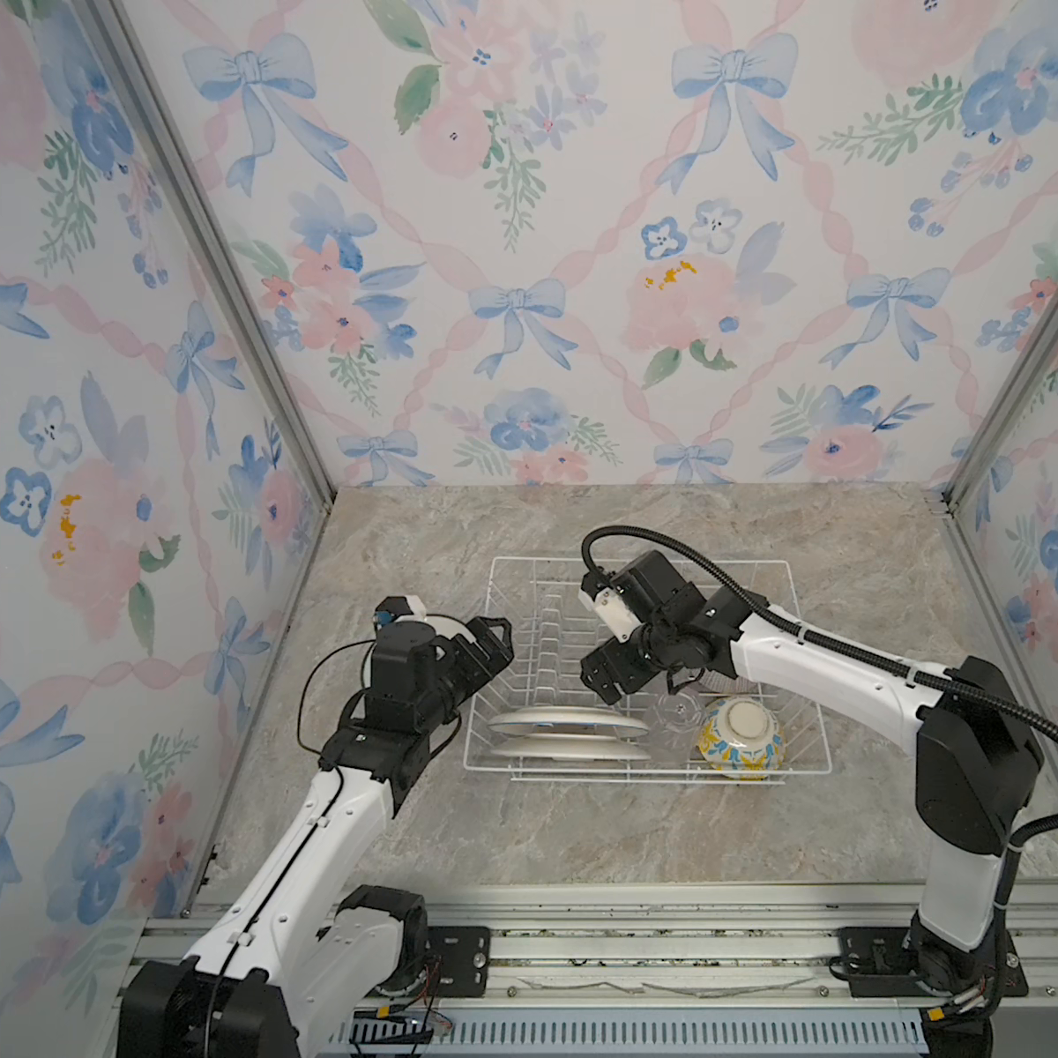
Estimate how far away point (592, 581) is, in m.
0.786
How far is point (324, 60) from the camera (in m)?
0.751
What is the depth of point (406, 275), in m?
0.943
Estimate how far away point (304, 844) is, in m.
0.497
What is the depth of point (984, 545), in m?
1.192
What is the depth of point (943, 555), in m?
1.143
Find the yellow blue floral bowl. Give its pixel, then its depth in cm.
(740, 738), 85.1 cm
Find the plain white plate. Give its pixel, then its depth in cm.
(571, 744), 93.0 cm
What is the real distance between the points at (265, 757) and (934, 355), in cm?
115.9
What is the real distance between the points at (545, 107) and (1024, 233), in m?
0.653
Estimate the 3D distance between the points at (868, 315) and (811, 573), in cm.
41.1
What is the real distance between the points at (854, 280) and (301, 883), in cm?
98.0
